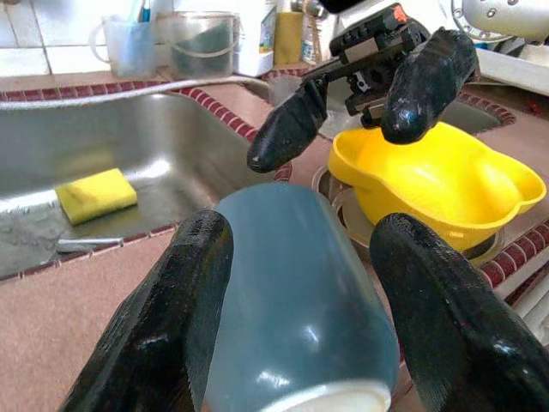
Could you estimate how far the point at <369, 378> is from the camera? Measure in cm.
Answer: approx. 11.0 centimetres
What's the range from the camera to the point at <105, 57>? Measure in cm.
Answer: approx. 51.9 centimetres
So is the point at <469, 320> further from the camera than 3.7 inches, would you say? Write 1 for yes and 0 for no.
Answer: 0
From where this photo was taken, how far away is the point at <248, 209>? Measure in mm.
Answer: approx. 159 millimetres
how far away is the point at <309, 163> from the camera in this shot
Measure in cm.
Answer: approx. 36.0 centimetres
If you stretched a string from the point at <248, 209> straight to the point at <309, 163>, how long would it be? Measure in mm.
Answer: approx. 211 millimetres
